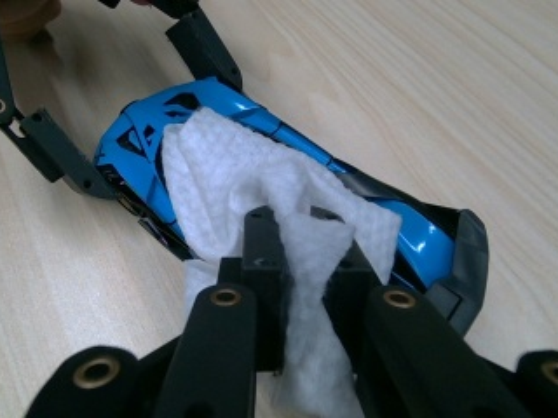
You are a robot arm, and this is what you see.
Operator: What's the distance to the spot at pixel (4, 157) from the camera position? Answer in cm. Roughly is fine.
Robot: 16 cm
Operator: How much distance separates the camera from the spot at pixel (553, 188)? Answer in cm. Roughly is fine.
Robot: 17 cm
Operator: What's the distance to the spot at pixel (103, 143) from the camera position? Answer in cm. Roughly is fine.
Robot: 15 cm
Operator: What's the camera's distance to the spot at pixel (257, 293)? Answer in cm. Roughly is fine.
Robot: 7 cm
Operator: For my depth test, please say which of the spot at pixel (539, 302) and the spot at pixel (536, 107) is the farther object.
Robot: The spot at pixel (536, 107)
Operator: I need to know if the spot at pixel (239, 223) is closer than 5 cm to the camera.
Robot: No
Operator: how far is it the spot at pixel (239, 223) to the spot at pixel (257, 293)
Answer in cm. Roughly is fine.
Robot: 3 cm
